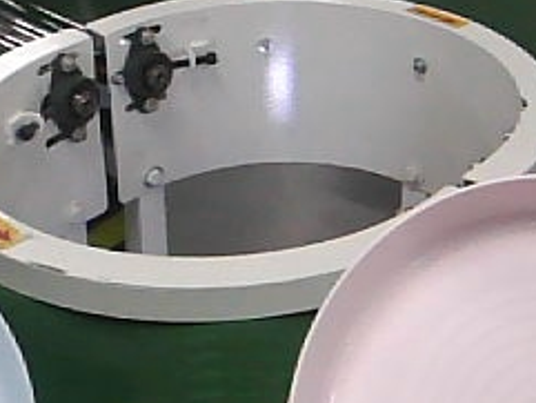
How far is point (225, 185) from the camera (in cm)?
254.3
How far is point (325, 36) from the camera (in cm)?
136.2
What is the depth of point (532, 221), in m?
0.411
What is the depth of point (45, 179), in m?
1.234
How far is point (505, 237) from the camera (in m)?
0.412
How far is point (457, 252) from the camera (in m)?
0.412
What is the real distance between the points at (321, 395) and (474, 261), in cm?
7.5
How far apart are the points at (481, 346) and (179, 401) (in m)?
0.416
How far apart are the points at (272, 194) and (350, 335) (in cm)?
209.2
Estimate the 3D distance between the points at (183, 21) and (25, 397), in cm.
94.3
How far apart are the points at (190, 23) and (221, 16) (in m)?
0.041
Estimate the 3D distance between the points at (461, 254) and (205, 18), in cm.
96.2
